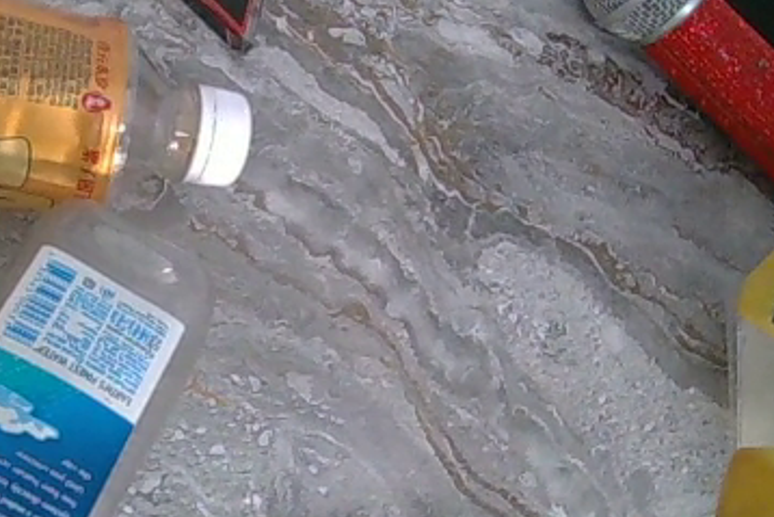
If the red microphone at (742, 87) were nudged away from the picture's centre line, which way would it travel, right or left?
Answer:
right
Which side edge, right or left, could the red microphone at (742, 87) reach only after the longer sideways trip?
Answer:
left
